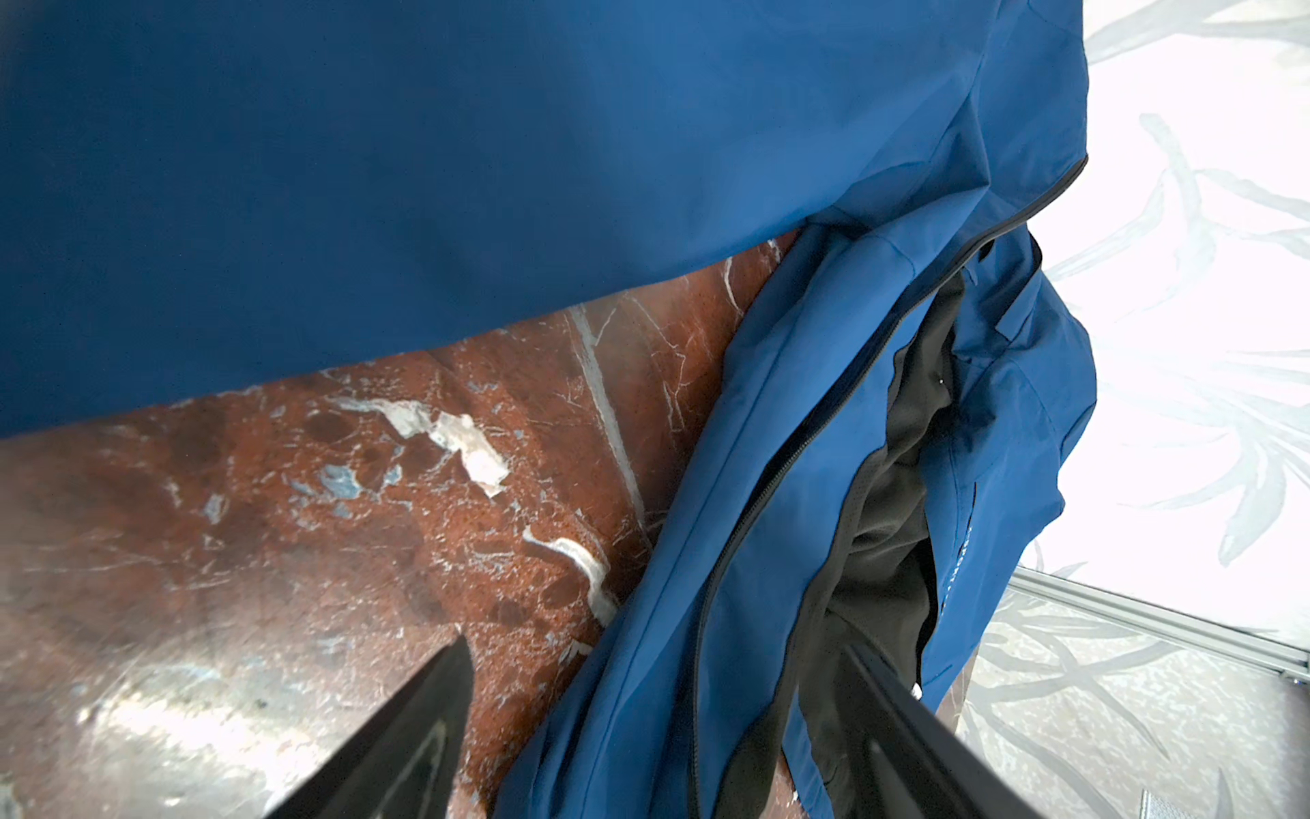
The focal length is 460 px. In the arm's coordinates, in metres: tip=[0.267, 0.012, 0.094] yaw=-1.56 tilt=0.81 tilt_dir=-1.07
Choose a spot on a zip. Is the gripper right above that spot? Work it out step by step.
Zip: pixel (853, 377)
Where the gripper would land: (475, 545)
Error right in the image ≈ 0.171 m
Error up in the image ≈ 0.049 m
Image right, in the arm's axes = (cos(yaw), sin(yaw)) = (cos(-1.56), sin(-1.56)) = (0.011, -1.000)
Image up, in the arm's axes = (-sin(yaw), cos(yaw)) = (1.000, 0.011)
Move = error right × image right + error up × image up = 0.171 × (0.011, -1.000) + 0.049 × (1.000, 0.011) = (0.051, -0.170) m
Goal = tip + move = (0.267, 0.012) + (0.051, -0.170) = (0.318, -0.158) m
Length of the move = √(0.051² + (-0.170)²) = 0.177 m
Lined up (within 0.02 m)? 0.177 ≥ 0.02, so no
